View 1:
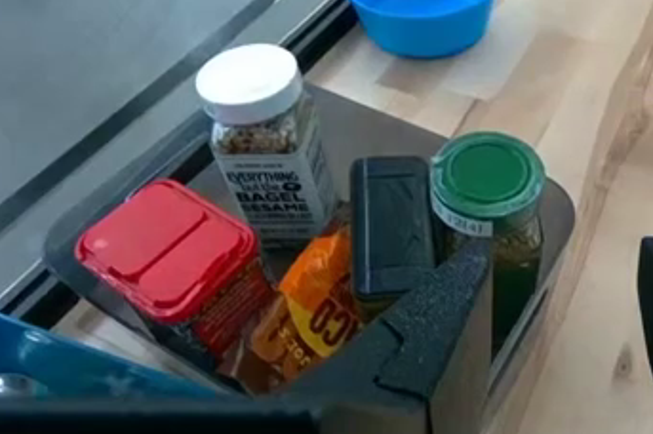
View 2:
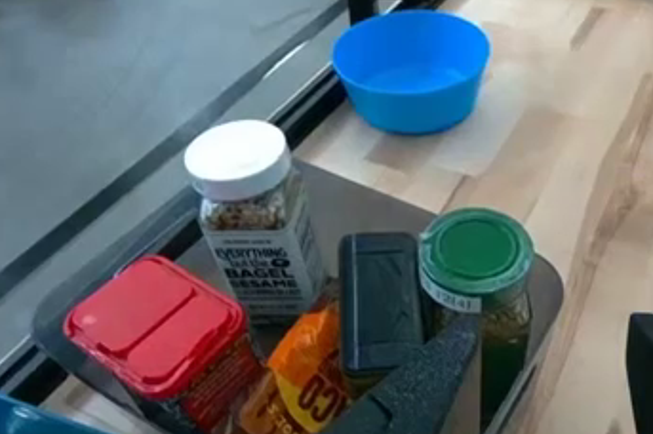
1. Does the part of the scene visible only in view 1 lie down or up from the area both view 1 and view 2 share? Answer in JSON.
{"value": "down"}
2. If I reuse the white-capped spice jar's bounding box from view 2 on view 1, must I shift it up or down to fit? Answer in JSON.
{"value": "up"}
